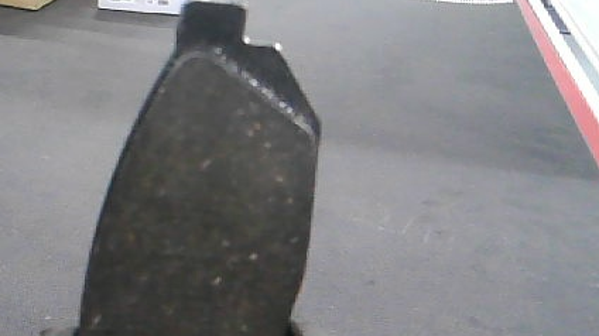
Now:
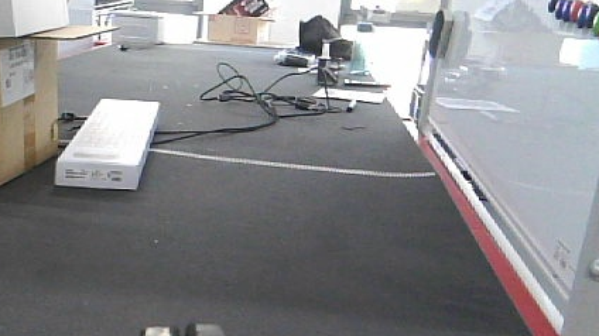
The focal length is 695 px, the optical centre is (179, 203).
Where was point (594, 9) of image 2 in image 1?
out of view
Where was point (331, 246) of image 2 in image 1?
[392, 79]
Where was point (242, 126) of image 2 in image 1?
out of view
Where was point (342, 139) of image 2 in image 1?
out of view
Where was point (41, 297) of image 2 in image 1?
[87, 126]
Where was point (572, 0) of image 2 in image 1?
out of view
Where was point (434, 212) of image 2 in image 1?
[508, 44]
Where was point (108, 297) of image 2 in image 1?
hidden
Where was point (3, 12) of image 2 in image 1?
out of view
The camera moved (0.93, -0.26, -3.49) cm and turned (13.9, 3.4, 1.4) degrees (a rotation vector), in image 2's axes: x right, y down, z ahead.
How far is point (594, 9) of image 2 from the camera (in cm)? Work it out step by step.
Match in image 1: out of view, so can't triangulate
Depth ≈ 80.3 cm
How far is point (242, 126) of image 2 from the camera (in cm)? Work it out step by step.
Match in image 1: out of view, so can't triangulate
Depth ≈ 171.7 cm
